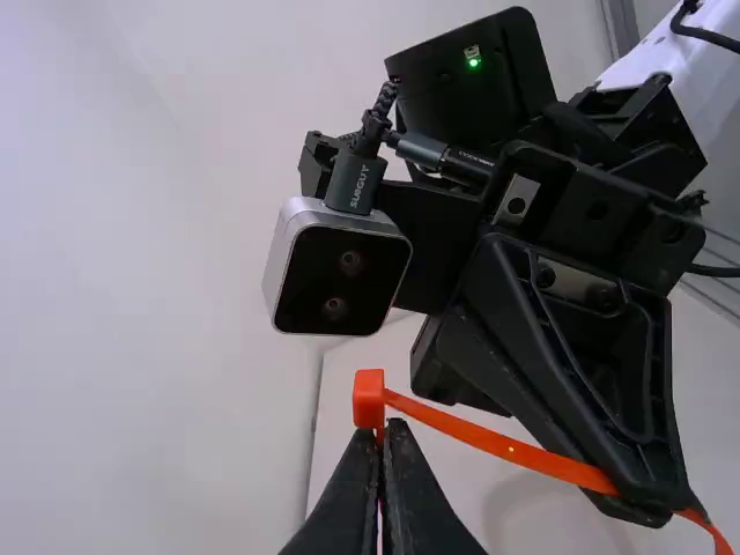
> Sideways adjustment for the strap at column 371, row 396 (centimeters)? Digits only. Use signs: + is right.
-0.2
